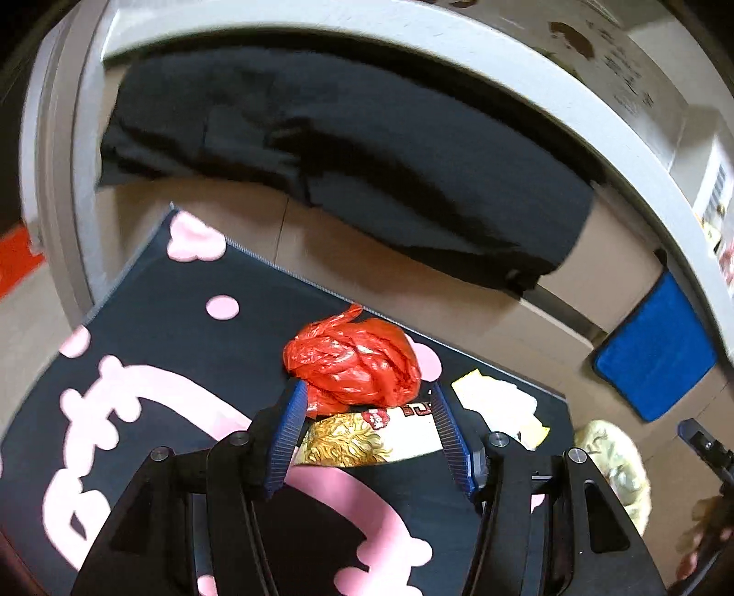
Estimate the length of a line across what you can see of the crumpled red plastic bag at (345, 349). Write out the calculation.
Real size ~ 7.6 cm
Endpoints: (331, 316), (369, 405)
Size in pixels = sqrt((369 - 331)**2 + (405 - 316)**2) = 97 px
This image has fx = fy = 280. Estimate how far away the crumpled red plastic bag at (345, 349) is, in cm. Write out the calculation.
Distance = focal length * real size / size in pixels = 280 * 7.6 / 97 = 21.9 cm
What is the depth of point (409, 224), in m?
0.239
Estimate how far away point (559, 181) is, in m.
0.198
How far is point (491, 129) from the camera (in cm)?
19.4
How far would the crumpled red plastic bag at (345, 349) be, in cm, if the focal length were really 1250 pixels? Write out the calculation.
Distance = focal length * real size / size in pixels = 1250 * 7.6 / 97 = 97.9 cm
